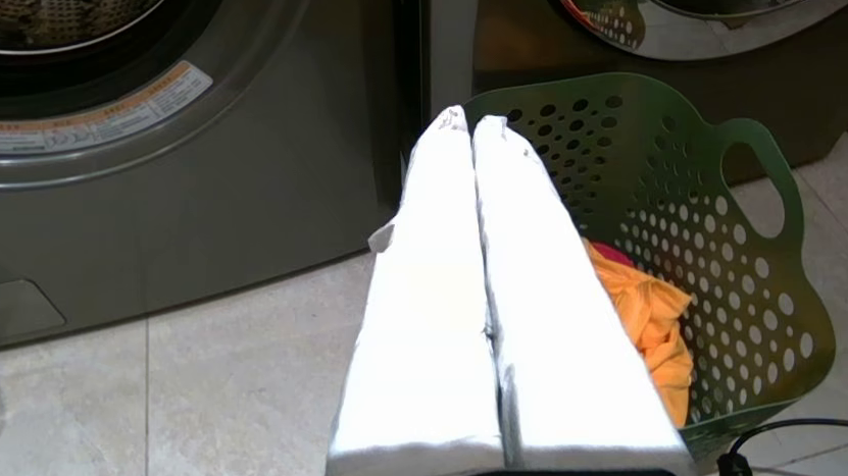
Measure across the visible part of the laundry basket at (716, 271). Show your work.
True size ~ 38.7 cm
Edge pixels: (585, 76), (800, 396)
Size in pixels = sqrt((800 - 585)**2 + (396 - 76)**2) = 386 px
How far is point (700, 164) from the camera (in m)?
0.708
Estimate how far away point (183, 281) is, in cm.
87.4
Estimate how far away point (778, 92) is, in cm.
87.9
